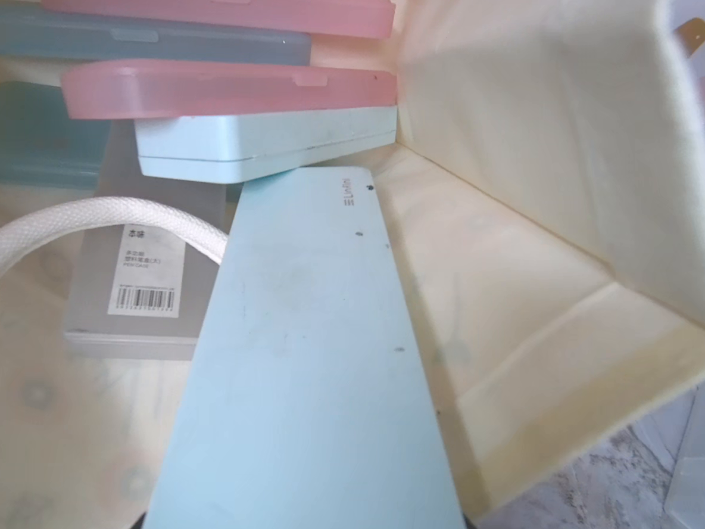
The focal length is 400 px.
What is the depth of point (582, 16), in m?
0.079
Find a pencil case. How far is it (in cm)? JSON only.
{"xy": [296, 350], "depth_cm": 11.2}
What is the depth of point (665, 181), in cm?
6.9
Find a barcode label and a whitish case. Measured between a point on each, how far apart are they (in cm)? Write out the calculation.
Barcode label: at (141, 283), depth: about 17.3 cm
Whitish case: at (265, 147), depth: about 16.5 cm
Offset in the image plane: about 7.5 cm
Depth offset = 17.3 - 16.5 = 0.8 cm
Distance = sqrt(offset in the image plane^2 + depth offset^2) = sqrt(7.5^2 + 0.8^2) = 7.5 cm
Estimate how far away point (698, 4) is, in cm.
34.1
